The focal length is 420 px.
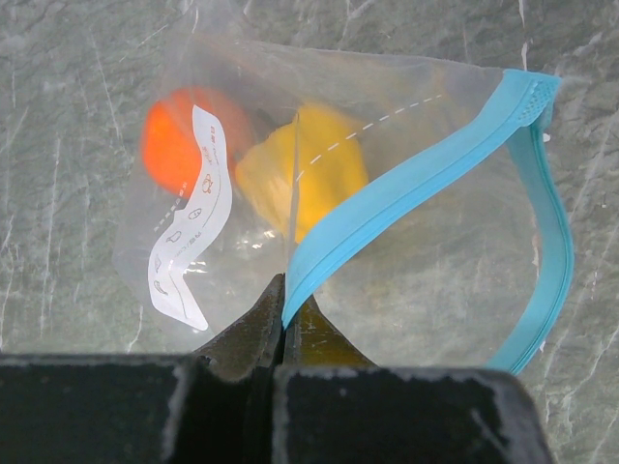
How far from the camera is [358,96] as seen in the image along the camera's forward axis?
0.297 m

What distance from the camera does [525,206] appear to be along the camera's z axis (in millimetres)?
288

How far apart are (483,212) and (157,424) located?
297 millimetres

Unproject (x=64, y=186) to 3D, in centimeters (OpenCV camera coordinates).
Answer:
(-21.8, -4.1, 36.9)

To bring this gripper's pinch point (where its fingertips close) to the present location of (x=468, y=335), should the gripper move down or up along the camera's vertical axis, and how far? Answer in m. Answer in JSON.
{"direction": "down", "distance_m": 0.060}

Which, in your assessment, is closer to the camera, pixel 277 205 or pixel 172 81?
pixel 277 205

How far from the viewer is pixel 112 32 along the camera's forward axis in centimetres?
33.2

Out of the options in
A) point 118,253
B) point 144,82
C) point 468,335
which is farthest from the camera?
point 118,253

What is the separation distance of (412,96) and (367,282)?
0.140 meters

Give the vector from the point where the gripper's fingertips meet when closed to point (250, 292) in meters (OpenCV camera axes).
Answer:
(-0.042, 0.031, 0.191)

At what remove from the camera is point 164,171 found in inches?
13.29

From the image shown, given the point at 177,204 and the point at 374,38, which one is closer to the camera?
the point at 374,38

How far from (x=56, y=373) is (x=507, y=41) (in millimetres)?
313

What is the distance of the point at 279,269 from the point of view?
329mm

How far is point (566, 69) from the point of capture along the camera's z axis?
267 mm

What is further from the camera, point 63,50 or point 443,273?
point 63,50

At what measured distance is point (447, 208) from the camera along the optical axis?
0.300 meters

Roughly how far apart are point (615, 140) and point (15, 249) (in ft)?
1.645

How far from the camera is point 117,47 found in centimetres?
33.4

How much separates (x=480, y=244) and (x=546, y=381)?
116 mm

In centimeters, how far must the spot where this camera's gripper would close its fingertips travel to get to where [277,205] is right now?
15.9

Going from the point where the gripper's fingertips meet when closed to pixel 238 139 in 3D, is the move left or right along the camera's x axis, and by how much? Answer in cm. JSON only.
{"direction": "left", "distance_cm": 4.6}

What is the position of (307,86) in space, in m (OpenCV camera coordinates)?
(-0.002, -0.105, 0.303)

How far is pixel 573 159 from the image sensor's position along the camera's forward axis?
0.276 m

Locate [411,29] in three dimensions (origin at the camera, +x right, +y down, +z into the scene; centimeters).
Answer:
(6.9, -13.8, 28.4)

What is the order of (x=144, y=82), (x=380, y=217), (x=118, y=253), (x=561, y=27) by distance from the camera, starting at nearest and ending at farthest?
1. (x=380, y=217)
2. (x=561, y=27)
3. (x=144, y=82)
4. (x=118, y=253)

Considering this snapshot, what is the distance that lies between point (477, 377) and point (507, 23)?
0.990ft
